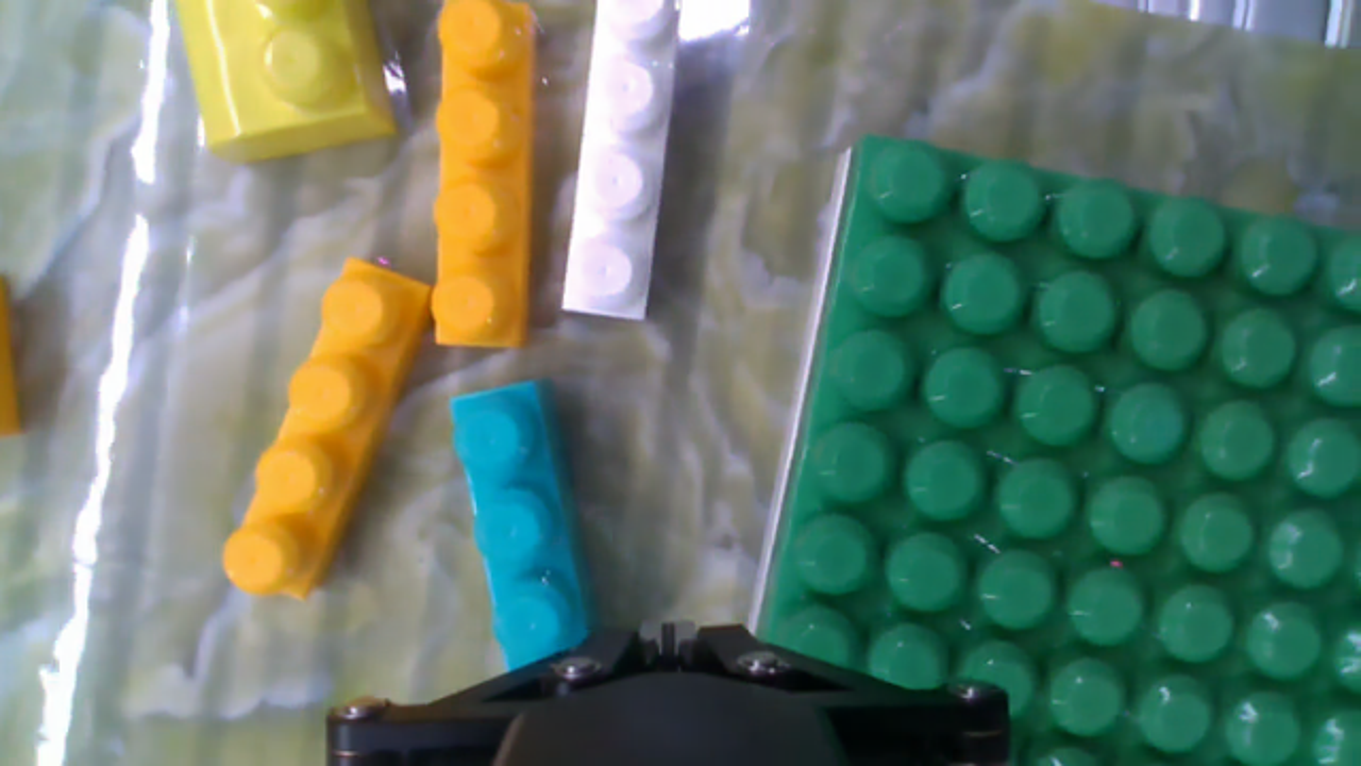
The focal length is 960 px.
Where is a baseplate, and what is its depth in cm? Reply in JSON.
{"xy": [1070, 498], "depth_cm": 32.4}
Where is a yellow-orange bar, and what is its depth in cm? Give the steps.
Location: (483, 120)
Edge pixels: (442, 172), (531, 174)
Apparent size = √((531 - 442)² + (174 - 172)²) = 89 px
True size ≈ 3.2 cm
Depth = focal length × true size / apparent size = 960 × 3.2 / 89 = 34.5 cm
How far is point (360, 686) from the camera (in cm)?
38.0
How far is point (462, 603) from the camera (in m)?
0.380
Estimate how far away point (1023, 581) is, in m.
0.325
